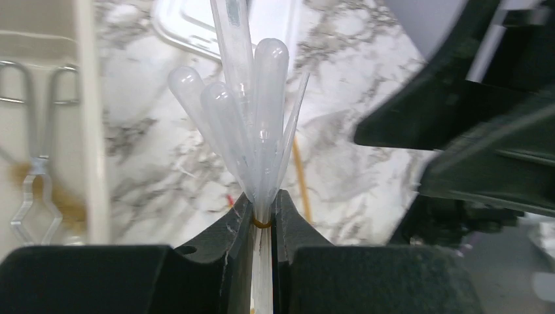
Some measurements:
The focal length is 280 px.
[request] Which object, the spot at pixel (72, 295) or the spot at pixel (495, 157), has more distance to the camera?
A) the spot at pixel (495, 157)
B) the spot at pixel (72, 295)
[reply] A
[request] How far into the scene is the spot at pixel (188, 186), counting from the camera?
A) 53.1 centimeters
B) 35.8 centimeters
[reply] B
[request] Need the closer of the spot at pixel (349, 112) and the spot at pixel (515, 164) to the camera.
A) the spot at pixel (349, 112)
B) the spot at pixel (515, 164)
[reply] B
